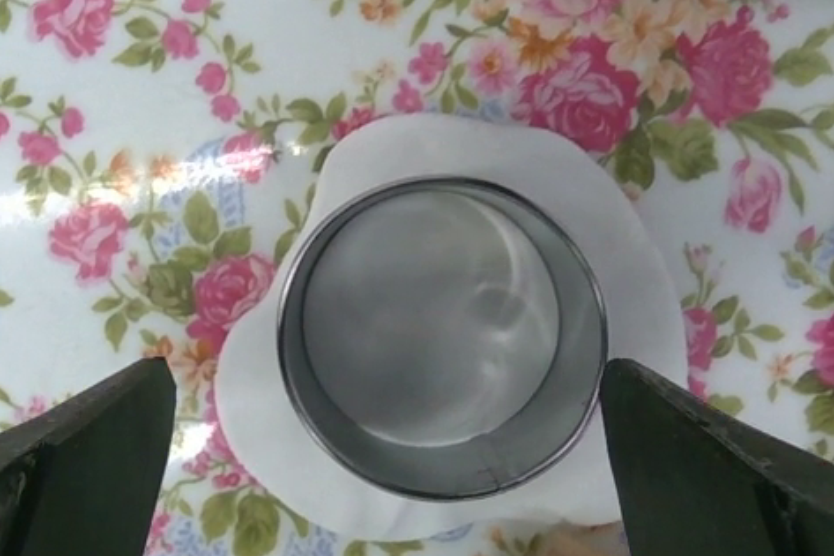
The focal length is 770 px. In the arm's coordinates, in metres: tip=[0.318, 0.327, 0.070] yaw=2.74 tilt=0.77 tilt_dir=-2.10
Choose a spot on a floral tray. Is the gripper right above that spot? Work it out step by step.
Floral tray: pixel (30, 57)
Spot straight below the gripper: (370, 336)
Gap right in the image ≈ -0.081 m
Gap up in the image ≈ 0.069 m
Image right, in the arm's axes = (cos(yaw), sin(yaw)) = (cos(2.74), sin(2.74)) = (-0.920, 0.391)
Image up, in the arm's axes = (-sin(yaw), cos(yaw)) = (-0.391, -0.920)
Move = gap right * image right + gap up * image up = -0.081 * (-0.920, 0.391) + 0.069 * (-0.391, -0.920) = (0.048, -0.095) m
Goal = tip + move = (0.318, 0.327) + (0.048, -0.095) = (0.366, 0.232) m
Length of the move = sqrt(0.048^2 + (-0.095)^2) = 0.106 m
Lined up (within 0.02 m)? 0.106 >= 0.02, so no
